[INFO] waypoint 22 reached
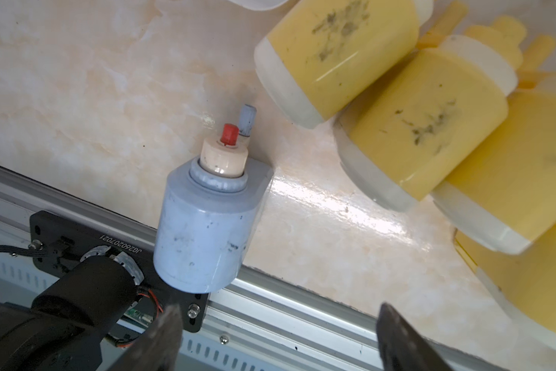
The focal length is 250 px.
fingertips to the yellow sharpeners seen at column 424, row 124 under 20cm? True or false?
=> True
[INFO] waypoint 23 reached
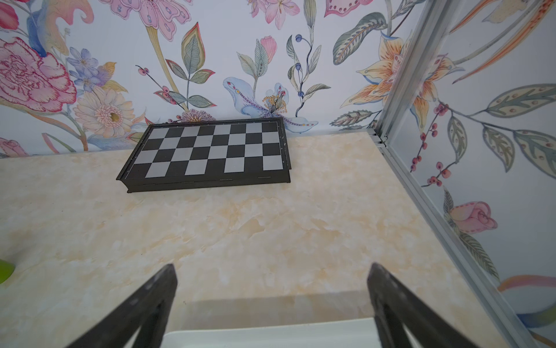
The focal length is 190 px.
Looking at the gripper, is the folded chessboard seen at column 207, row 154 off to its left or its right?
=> Left
